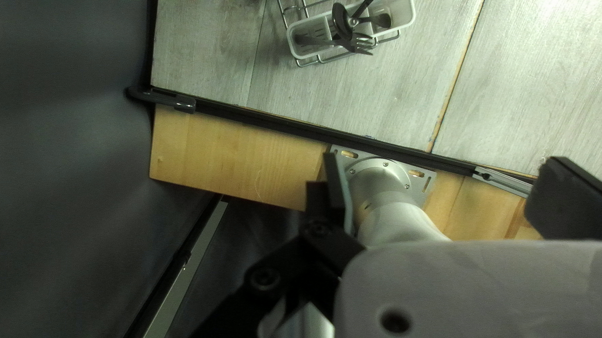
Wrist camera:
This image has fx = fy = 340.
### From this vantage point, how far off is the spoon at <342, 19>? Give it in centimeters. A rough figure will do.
About 38 centimeters from the camera.

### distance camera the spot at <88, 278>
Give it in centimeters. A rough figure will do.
Maybe 43 centimeters.

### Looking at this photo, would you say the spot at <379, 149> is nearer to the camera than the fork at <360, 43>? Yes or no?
No

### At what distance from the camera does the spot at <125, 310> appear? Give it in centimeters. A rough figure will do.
51 centimeters, roughly.

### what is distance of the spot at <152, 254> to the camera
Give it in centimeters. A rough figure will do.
Its depth is about 60 centimeters.

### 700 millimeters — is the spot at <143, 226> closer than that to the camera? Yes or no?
Yes

